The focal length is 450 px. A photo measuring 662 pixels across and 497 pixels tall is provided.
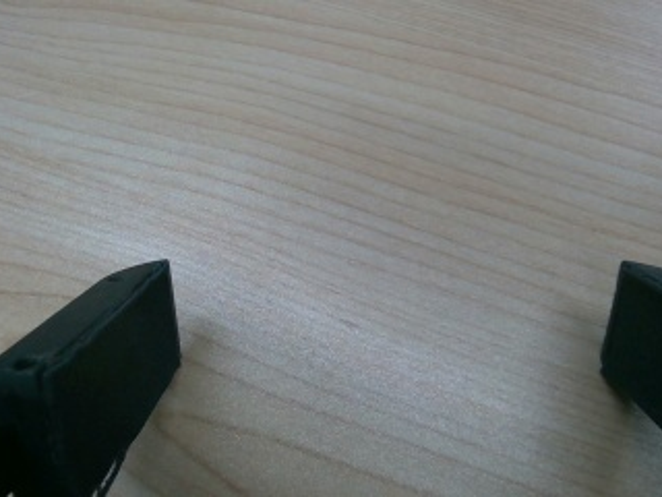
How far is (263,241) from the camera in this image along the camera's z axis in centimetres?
11.2

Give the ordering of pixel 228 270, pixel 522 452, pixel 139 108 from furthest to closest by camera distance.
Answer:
pixel 139 108, pixel 228 270, pixel 522 452

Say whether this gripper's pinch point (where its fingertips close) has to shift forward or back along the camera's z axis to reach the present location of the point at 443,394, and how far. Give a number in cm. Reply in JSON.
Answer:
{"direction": "back", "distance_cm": 1.8}

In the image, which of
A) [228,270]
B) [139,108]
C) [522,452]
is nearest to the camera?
[522,452]

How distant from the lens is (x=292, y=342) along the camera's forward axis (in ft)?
0.33

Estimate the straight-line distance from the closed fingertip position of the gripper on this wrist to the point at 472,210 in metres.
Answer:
0.03

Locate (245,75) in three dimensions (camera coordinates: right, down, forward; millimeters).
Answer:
(-26, -52, 137)

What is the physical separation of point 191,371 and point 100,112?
8.3cm

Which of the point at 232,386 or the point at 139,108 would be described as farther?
the point at 139,108

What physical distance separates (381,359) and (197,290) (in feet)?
0.15

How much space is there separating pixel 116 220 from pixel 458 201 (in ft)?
0.29

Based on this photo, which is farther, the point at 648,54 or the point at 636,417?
the point at 648,54

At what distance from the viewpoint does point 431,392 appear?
3.69 inches

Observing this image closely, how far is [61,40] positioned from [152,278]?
11.6 cm

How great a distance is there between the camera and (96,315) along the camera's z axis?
65 millimetres

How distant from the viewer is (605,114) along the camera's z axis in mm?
125

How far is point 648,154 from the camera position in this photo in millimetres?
118

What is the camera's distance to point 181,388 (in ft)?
0.32

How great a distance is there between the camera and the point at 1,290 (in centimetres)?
10.9

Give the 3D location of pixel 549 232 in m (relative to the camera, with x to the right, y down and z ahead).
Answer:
(0.054, -0.004, 0.109)

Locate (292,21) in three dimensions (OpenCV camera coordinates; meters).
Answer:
(-0.012, -0.074, 0.148)

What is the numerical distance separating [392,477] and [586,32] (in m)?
0.14

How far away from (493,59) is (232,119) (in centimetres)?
8.1

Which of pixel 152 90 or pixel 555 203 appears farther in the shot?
pixel 152 90

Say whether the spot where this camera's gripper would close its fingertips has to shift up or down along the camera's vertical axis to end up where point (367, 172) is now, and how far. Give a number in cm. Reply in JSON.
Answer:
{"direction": "up", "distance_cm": 2.6}

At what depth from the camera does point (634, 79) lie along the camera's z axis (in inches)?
5.14

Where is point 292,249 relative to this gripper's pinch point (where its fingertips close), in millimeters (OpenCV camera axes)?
(-23, -6, -2)
